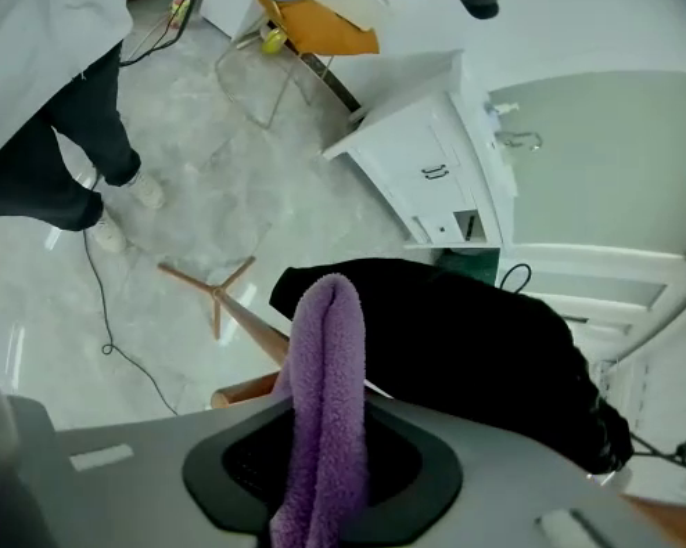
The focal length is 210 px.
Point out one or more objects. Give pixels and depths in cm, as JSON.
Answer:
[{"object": "folded purple cloth", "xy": [329, 359], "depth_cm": 8.4}]

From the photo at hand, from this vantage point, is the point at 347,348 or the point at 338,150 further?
the point at 338,150

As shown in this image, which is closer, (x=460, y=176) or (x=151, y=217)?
(x=151, y=217)

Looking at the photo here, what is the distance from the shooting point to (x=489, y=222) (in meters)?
1.024

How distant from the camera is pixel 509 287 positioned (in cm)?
234.8

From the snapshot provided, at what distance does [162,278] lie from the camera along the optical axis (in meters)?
0.648

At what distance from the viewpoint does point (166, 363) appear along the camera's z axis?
0.642 meters

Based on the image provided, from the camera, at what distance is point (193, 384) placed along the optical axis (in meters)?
0.707

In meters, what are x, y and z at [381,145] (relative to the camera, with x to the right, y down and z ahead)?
(0.192, -0.622, 0.940)

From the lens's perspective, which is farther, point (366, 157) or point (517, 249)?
point (517, 249)

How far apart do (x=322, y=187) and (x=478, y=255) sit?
4.505ft

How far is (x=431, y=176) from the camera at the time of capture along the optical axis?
3.184 ft

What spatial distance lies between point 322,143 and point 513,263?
6.683 feet

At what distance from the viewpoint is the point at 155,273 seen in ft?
2.065

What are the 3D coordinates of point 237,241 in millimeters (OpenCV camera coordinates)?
(-451, -146, 841)

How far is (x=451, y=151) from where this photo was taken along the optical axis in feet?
2.623

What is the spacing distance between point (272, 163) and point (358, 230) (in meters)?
0.623

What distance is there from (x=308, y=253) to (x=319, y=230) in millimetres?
146
